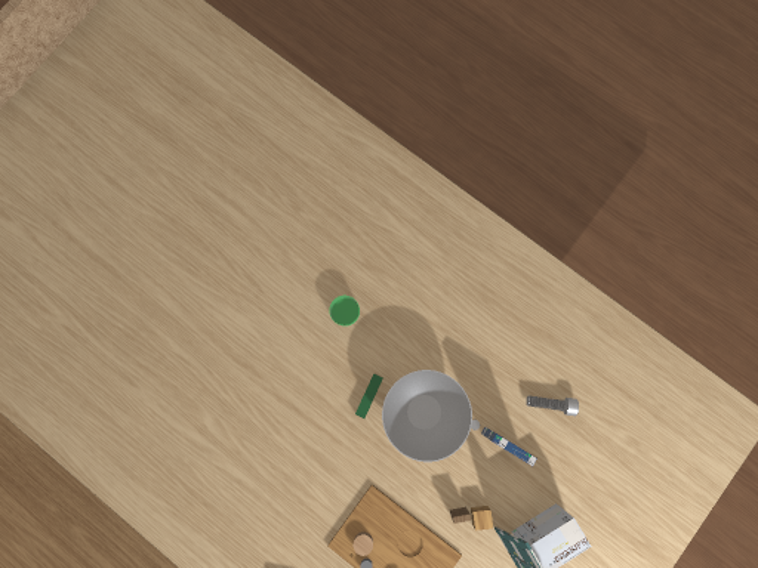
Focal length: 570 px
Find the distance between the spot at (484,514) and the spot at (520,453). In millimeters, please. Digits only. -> 147
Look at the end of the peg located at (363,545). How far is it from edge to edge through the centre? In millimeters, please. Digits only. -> 35
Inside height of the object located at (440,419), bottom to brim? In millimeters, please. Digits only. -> 74
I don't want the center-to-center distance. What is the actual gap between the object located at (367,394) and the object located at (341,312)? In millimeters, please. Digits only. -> 98
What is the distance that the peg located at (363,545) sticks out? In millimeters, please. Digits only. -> 18
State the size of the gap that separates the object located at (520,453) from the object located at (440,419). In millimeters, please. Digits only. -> 33
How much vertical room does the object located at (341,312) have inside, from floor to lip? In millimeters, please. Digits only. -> 26
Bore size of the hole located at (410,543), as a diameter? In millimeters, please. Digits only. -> 44
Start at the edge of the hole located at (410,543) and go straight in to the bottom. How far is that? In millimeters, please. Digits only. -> 5
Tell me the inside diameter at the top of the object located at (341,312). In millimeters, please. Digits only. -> 54
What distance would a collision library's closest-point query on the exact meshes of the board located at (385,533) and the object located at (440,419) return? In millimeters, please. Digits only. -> 99
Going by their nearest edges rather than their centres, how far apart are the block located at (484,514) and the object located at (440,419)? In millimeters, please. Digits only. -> 115
